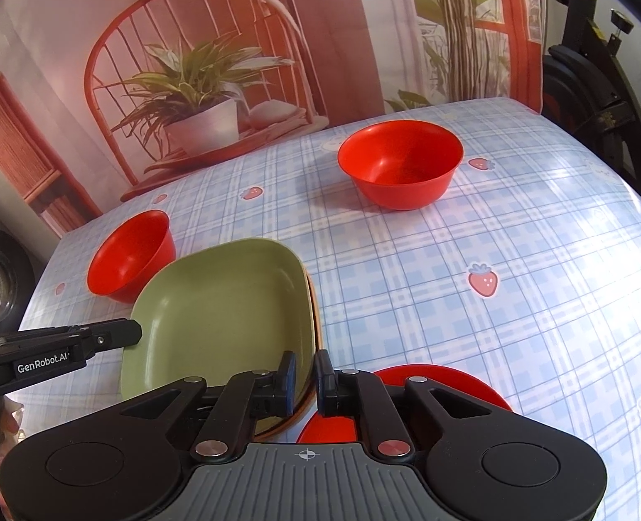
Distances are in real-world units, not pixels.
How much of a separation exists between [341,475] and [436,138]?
0.31 metres

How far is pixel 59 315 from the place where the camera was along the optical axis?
32.6cm

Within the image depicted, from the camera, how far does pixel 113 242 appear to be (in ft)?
1.01

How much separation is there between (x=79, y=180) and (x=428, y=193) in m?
0.67

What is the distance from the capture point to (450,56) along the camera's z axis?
448 mm

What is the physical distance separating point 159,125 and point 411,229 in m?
0.48

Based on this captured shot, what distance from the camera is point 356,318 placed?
22.5 cm

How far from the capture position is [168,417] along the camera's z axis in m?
0.06

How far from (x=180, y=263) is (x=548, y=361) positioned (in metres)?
0.27

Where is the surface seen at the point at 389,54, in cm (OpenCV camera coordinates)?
(12.5, -36.6, 45.2)

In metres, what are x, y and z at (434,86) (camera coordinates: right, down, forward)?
(0.222, -0.338, 0.502)

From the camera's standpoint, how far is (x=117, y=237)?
0.31 meters

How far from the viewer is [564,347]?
0.16 m

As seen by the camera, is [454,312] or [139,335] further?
[454,312]

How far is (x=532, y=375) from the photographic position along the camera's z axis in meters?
0.16

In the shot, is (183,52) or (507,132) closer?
(507,132)

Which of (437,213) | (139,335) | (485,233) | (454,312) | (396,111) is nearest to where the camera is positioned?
(139,335)
